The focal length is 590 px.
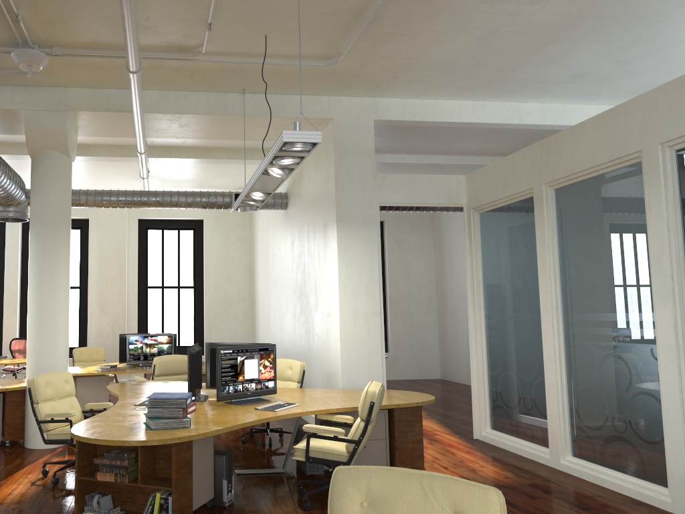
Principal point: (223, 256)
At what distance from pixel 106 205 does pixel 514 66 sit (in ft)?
21.1

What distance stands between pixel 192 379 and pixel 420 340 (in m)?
10.4

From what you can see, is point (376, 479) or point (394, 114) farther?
point (394, 114)

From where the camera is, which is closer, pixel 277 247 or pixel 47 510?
pixel 47 510

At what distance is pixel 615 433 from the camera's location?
5.39 metres

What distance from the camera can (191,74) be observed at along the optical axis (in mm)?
7040

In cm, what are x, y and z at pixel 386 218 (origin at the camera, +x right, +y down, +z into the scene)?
(411, -97, 1495)

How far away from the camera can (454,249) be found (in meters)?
14.0

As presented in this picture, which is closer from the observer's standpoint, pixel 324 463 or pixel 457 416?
pixel 324 463

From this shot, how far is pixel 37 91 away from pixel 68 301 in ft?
8.71

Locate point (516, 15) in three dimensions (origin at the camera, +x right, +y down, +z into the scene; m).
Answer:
(2.82, -2.33, 5.72)

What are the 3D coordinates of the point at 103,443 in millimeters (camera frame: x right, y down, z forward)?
(-833, 1287, 4098)

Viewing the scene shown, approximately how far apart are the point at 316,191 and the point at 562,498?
488cm

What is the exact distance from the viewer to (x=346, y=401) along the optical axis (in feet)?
19.1

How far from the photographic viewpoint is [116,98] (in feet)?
24.4

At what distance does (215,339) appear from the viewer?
1417 cm

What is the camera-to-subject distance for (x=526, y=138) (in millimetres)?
9711

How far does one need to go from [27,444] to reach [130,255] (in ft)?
23.8

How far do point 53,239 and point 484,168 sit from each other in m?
5.47

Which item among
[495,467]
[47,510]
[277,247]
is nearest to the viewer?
[47,510]

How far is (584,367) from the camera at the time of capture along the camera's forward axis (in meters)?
5.77

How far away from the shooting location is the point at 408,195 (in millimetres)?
7750

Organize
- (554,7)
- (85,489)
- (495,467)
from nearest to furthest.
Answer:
(85,489)
(554,7)
(495,467)
